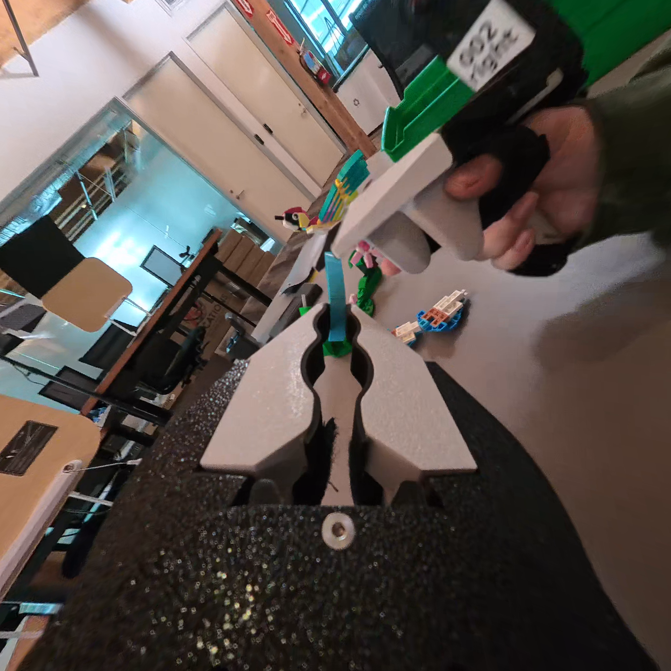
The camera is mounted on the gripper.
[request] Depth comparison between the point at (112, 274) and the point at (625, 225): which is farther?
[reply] the point at (112, 274)
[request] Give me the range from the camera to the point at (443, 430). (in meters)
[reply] approximately 0.07 meters
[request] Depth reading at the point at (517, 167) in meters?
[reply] approximately 0.13 meters
